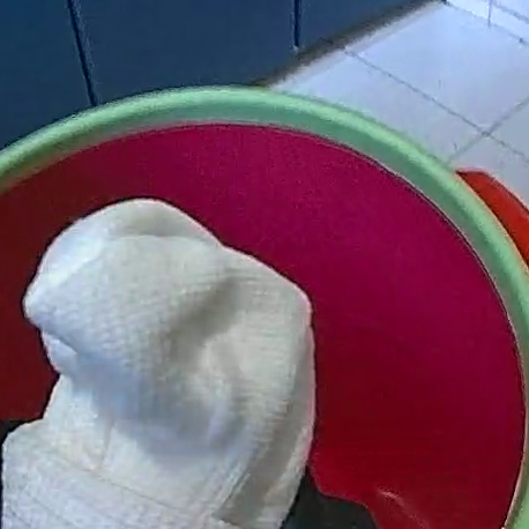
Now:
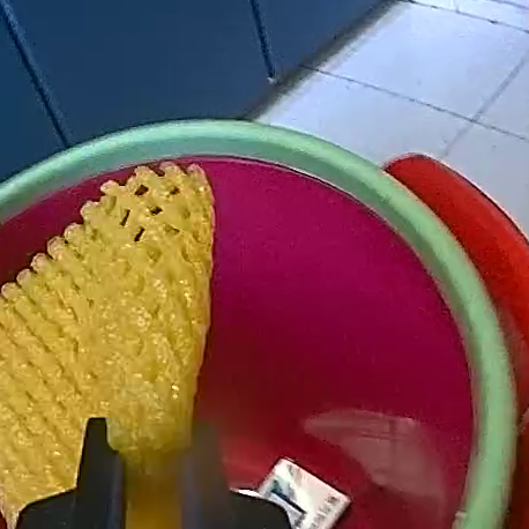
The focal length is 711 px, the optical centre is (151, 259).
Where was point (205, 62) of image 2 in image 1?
[237, 19]
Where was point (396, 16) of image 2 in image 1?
[428, 14]
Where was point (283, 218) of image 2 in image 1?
[356, 207]
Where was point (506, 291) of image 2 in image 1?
out of view
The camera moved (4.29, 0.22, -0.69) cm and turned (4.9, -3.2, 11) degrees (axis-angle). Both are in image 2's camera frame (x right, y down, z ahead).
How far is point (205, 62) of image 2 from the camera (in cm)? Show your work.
Same point in image 1: (237, 19)
Lens distortion: too large to triangulate
Depth ≈ 104.0 cm
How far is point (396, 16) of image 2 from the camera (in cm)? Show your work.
Same point in image 1: (428, 14)
Lens distortion: too large to triangulate
Depth ≈ 125.9 cm
